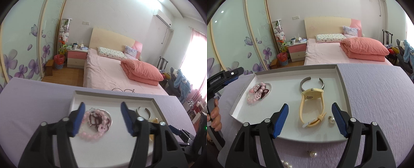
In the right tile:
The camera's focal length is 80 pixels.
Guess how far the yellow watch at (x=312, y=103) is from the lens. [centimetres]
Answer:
18.3
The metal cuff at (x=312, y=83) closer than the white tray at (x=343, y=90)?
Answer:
No.
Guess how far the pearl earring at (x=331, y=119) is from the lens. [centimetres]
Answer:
13.7
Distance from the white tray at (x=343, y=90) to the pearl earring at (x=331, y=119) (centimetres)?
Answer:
7.0
